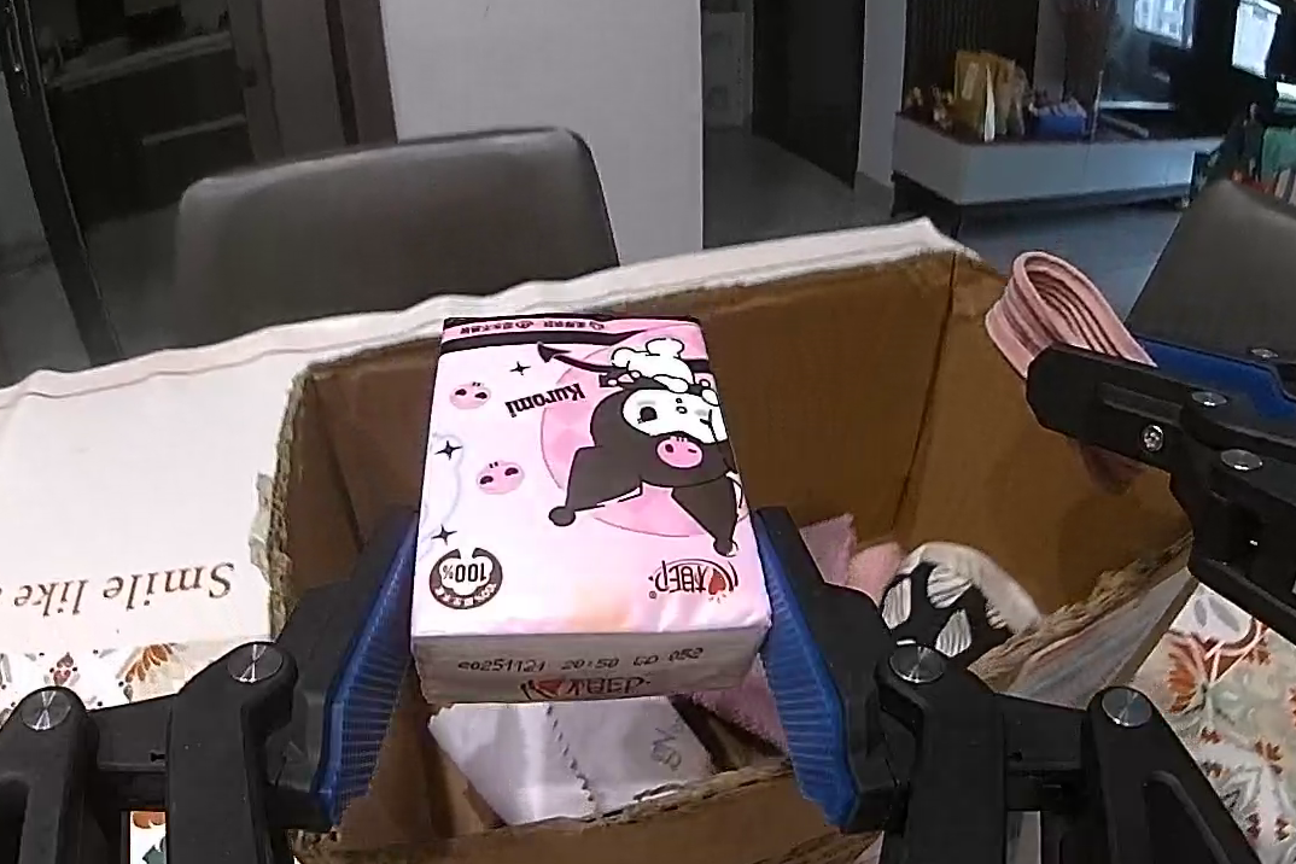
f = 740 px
[request] Should the camera swing left or right to carry the cardboard box at (870,392) away from the centre of the view?
[reply] Left
[request] Moving the cardboard box at (870,392) the least distance sideways to touch a side border, which border, left or right, would it touch?
[reply] Right
